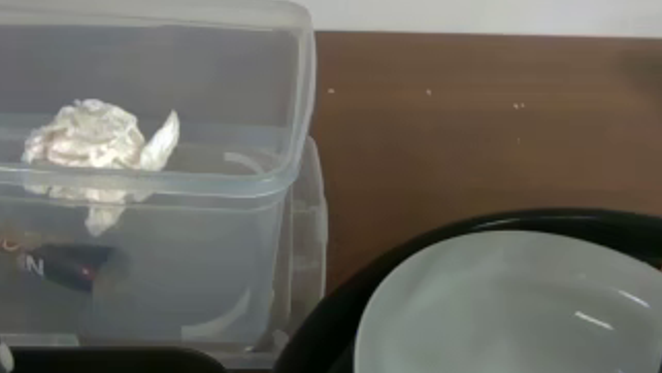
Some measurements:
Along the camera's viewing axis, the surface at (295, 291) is 34 cm out.
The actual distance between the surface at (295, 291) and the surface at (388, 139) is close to 17 cm.
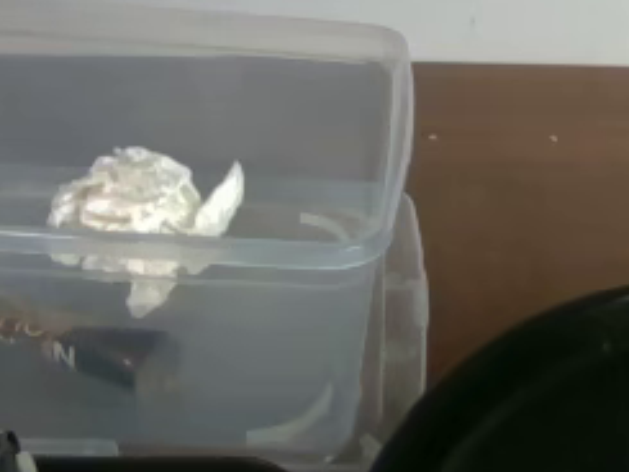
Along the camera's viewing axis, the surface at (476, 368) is 32 cm out.
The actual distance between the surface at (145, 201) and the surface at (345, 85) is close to 11 cm.
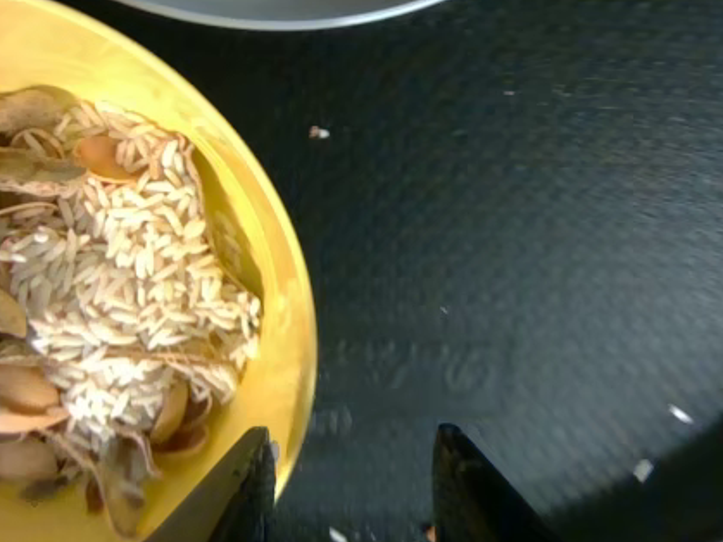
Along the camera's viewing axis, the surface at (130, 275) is 13 cm out.
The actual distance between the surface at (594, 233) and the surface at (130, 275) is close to 12 cm.
